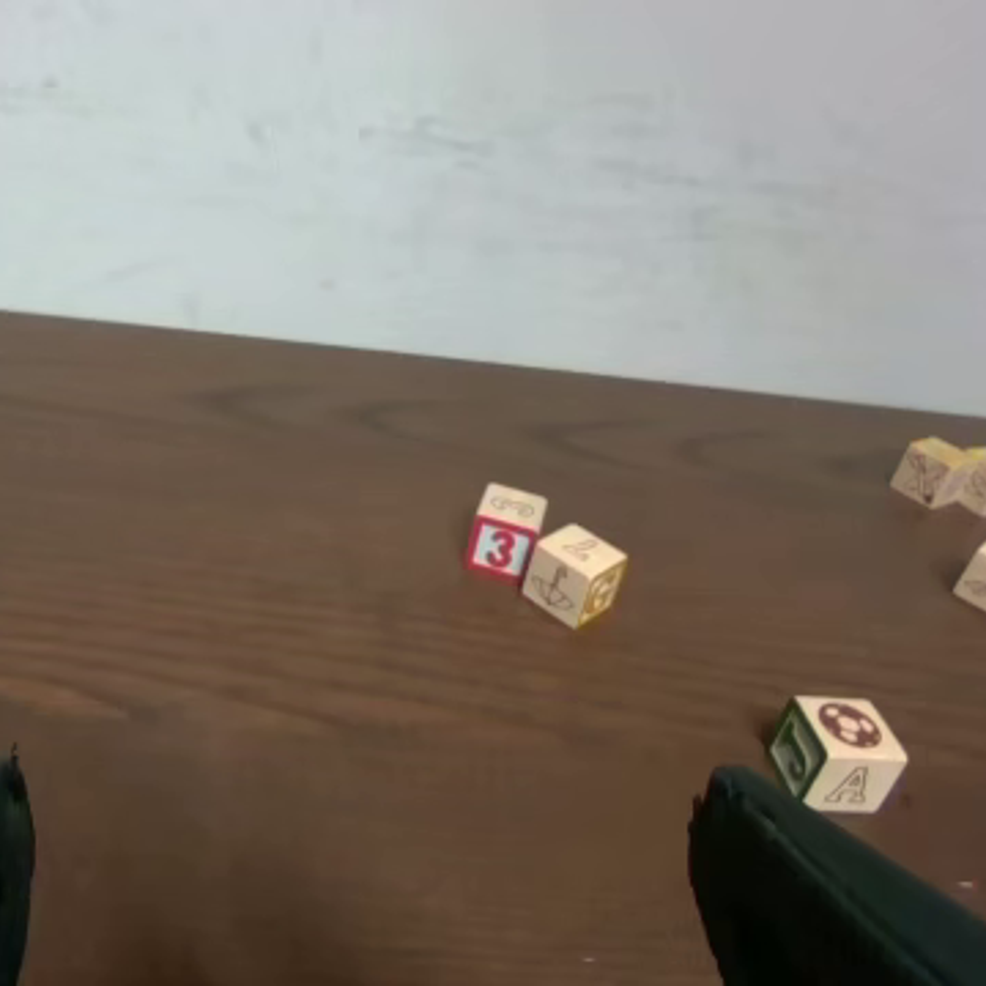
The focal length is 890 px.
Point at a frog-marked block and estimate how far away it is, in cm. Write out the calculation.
Pixel: (836, 751)
Opposite edges: (834, 808), (841, 699)
Apparent size = sqrt((841 - 834)^2 + (808 - 699)^2) = 109 px
Real size: about 3.9 cm
Depth = focal length * real size / apparent size = 890 * 3.9 / 109 = 31.8 cm
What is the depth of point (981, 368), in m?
0.632
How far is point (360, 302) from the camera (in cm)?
59.0
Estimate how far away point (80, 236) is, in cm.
56.1
